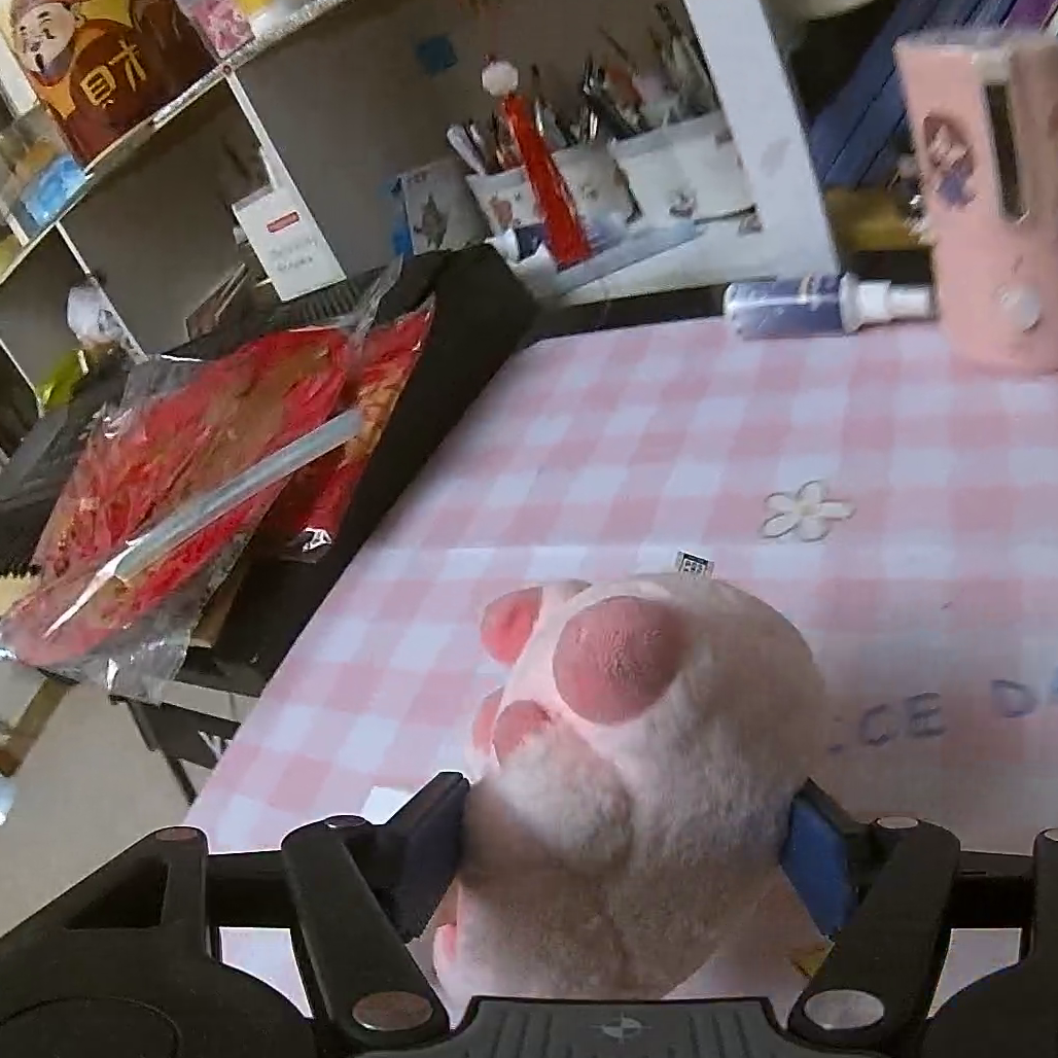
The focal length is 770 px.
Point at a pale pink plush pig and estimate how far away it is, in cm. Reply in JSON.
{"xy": [653, 731], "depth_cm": 11.3}
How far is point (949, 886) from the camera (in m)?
0.077
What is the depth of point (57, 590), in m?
0.436
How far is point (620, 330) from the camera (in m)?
0.499
